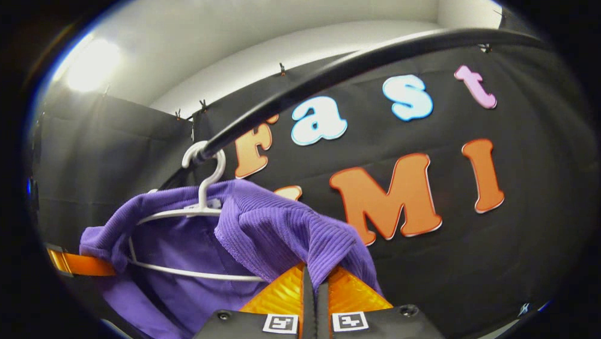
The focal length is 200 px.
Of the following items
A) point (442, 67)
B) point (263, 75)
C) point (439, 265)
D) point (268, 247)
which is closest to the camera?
point (268, 247)

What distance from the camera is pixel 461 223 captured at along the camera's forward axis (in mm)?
510

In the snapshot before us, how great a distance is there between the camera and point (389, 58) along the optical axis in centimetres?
11.4

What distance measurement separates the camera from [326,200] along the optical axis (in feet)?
2.401

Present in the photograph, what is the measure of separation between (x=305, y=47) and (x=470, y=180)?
4.748 feet

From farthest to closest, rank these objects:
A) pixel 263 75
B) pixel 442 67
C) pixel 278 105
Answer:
pixel 263 75
pixel 442 67
pixel 278 105

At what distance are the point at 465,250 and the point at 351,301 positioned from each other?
30.71 inches

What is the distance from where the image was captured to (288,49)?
127.4 cm

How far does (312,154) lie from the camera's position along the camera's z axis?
805 millimetres

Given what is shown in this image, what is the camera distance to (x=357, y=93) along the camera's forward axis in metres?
0.804

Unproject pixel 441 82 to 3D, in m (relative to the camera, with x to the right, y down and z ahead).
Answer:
(0.665, -0.487, 0.650)

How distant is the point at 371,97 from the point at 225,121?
83.3cm

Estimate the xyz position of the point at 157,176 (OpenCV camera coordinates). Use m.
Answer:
(-0.793, 0.033, 0.847)

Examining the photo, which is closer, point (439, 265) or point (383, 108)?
point (439, 265)

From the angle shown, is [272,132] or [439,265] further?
[272,132]

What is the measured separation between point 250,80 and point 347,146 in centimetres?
99.3

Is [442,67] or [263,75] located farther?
[263,75]

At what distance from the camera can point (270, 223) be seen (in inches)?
5.53

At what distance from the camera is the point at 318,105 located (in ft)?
2.841

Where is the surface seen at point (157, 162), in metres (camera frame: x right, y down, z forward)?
(-0.821, -0.054, 0.878)

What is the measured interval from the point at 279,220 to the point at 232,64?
6.089ft

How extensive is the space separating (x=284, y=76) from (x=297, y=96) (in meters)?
1.044

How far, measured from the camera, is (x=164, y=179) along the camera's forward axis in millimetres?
874
